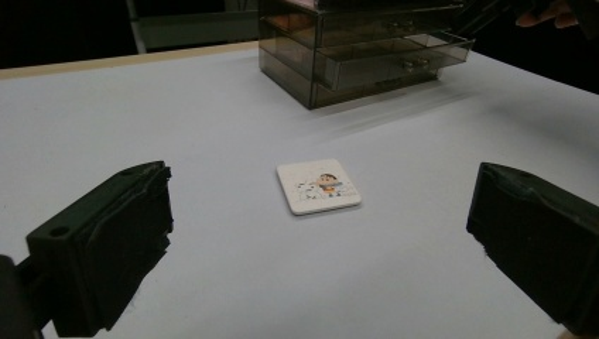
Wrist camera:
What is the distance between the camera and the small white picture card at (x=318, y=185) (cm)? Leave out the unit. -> 25.0
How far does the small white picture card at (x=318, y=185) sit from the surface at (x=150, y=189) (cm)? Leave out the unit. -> 17.8
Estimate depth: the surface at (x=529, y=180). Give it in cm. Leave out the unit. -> 7.3
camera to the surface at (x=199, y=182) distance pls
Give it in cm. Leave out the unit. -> 25.1
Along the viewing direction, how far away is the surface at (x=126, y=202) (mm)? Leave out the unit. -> 72
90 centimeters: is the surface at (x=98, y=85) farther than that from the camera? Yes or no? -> no
